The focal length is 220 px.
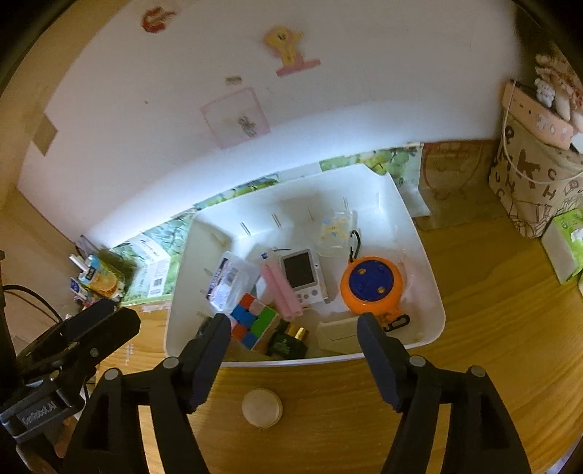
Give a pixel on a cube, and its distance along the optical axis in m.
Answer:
(251, 321), 0.251 m

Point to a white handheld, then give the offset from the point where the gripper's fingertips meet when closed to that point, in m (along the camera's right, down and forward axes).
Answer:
(301, 274), offset (0.007, -0.015, 0.168)

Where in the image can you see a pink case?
(282, 292)

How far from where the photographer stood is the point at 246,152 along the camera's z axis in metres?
0.274

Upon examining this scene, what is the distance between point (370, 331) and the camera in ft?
0.320

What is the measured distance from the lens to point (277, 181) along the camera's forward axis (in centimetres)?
31.6

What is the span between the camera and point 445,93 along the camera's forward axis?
18.6cm

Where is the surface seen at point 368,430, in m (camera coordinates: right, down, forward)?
(0.084, 0.198, 0.191)

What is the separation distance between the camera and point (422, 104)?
0.206 meters

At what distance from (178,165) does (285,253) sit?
0.214 meters

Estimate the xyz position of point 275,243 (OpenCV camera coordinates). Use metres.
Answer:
(-0.032, -0.023, 0.371)

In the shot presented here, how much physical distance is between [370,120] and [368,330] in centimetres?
25.7

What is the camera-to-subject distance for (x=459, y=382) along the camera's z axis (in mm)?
60

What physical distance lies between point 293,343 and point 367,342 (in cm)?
15.5

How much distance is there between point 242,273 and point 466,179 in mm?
411

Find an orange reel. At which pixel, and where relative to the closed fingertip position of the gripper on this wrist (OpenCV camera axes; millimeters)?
(372, 288), offset (87, -1, 116)

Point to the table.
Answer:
[492,328]

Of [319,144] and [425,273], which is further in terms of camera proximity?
[319,144]

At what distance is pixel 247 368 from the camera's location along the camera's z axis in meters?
0.277

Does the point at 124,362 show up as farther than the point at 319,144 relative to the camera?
Yes

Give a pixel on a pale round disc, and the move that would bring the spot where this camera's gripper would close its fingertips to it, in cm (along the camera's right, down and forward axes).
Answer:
(262, 407), offset (-4.0, 14.6, 10.0)

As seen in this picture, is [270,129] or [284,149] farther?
[284,149]

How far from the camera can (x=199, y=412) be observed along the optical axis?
25.7 cm
